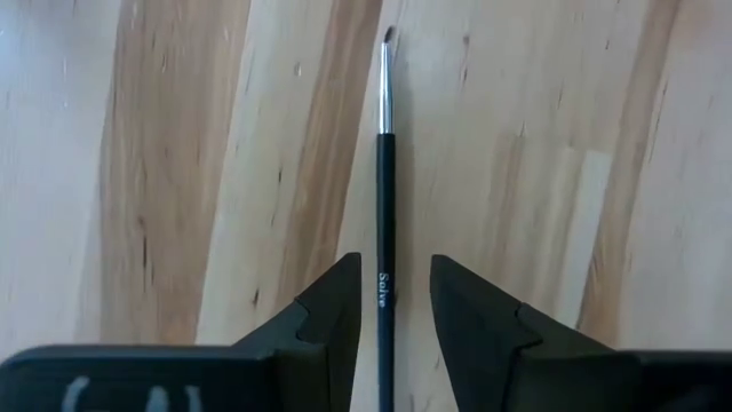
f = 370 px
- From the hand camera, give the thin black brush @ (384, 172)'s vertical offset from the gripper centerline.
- Go 2.5 cm up.
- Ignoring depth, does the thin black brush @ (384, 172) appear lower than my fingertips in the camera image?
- No.
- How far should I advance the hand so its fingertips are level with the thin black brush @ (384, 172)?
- I'd say 2.5 cm.
